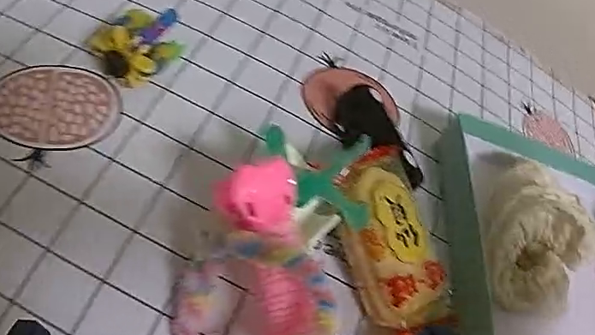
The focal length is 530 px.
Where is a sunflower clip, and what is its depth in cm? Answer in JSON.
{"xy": [128, 45], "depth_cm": 25.7}
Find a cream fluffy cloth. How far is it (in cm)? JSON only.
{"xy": [538, 231], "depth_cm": 27.1}
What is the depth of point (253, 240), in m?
0.194
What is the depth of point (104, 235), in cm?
23.3
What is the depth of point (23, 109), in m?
0.257
